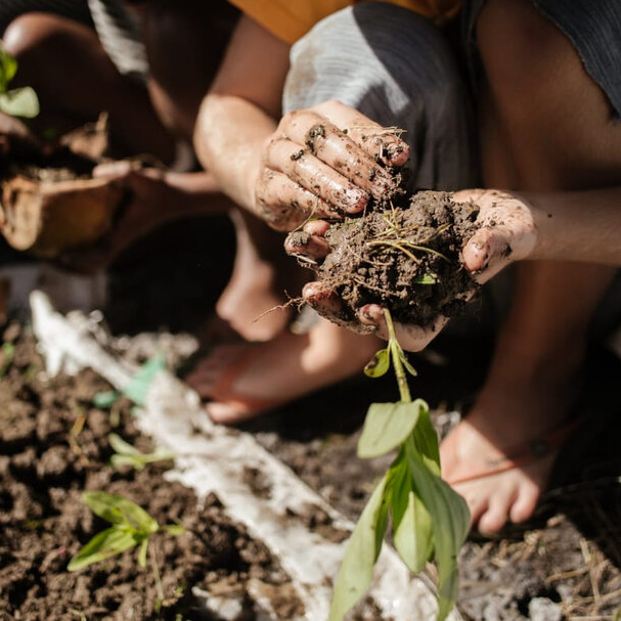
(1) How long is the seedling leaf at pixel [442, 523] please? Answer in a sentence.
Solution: Lengthwise, the seedling leaf at pixel [442, 523] comes in at around 0.109 meters.
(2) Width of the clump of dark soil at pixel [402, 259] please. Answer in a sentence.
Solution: The true width of the clump of dark soil at pixel [402, 259] is 0.114 meters.
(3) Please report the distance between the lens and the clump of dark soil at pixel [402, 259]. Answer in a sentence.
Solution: The range from the camera to the clump of dark soil at pixel [402, 259] is 0.636 meters.
